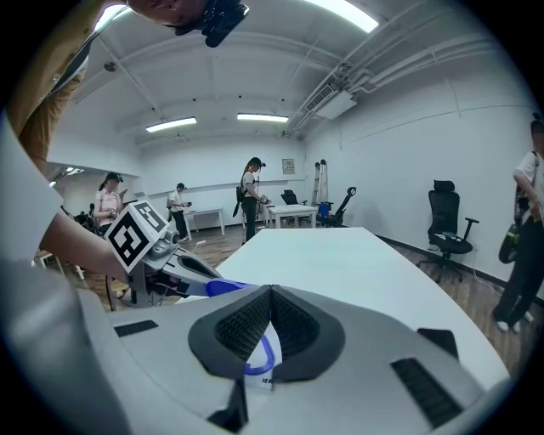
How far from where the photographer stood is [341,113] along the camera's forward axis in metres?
2.30

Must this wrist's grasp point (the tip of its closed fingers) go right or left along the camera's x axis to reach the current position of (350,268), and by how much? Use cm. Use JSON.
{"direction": "right", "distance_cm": 24.4}

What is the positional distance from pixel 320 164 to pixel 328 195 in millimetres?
1024

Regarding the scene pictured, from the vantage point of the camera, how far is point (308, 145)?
413.1 cm

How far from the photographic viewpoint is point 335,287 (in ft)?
0.89

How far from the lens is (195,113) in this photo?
247.5 centimetres

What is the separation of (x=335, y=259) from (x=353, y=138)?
3359mm

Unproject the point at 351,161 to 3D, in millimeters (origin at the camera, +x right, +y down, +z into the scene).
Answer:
(1920, -1441, 2631)

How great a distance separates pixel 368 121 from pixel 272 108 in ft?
7.98

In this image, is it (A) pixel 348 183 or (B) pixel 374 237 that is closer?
(B) pixel 374 237

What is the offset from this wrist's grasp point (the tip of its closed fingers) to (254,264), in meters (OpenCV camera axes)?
(-0.049, 0.092, 0.303)

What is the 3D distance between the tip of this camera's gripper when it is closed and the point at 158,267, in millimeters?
142

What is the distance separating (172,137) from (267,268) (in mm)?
4911

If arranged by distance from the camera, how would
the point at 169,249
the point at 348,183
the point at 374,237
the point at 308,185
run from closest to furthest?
the point at 169,249, the point at 374,237, the point at 348,183, the point at 308,185

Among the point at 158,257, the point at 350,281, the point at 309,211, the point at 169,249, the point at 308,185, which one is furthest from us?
the point at 308,185

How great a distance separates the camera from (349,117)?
231.3 centimetres

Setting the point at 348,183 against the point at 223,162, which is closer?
the point at 348,183

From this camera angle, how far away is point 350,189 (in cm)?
219.2

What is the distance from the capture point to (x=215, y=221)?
418.6cm

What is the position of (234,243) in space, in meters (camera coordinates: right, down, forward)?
(-0.858, 0.519, 2.869)

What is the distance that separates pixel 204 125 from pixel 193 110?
25.57 inches

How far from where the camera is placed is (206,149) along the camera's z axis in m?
3.59

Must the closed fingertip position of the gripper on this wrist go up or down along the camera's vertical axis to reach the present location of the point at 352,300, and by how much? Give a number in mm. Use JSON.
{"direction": "down", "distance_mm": 116}

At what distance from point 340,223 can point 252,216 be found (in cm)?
179.6

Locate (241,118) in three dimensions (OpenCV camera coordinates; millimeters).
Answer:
(-683, -2365, 2463)

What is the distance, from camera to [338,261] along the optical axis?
1.255 feet

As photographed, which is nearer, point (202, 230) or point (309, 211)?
point (309, 211)
